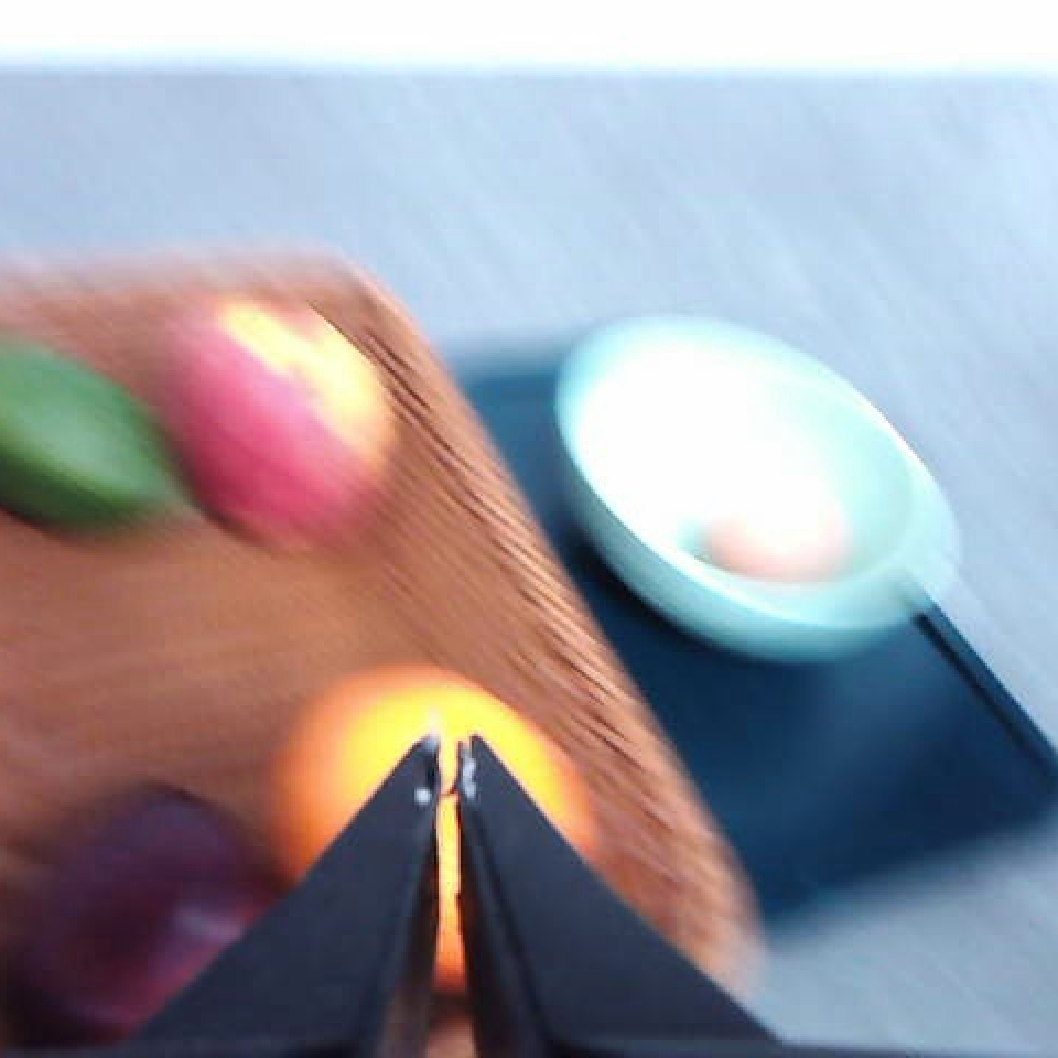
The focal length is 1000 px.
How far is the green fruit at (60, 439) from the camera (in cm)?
33.5
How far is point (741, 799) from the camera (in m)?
0.34
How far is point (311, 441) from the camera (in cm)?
33.1
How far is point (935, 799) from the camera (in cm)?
35.8
